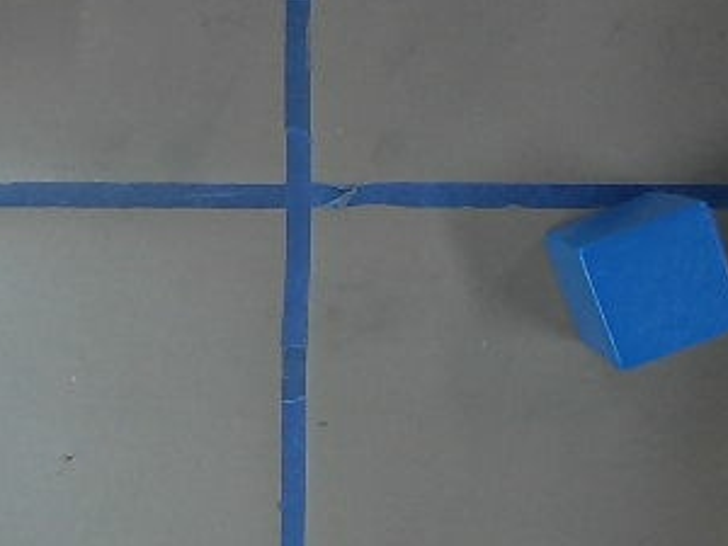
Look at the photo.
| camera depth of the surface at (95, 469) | 18.1in |
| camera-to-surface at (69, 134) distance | 17.3in |
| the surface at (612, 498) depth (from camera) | 18.9in |
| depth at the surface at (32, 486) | 18.0in |
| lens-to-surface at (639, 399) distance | 18.7in |
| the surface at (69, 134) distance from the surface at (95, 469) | 5.4in |
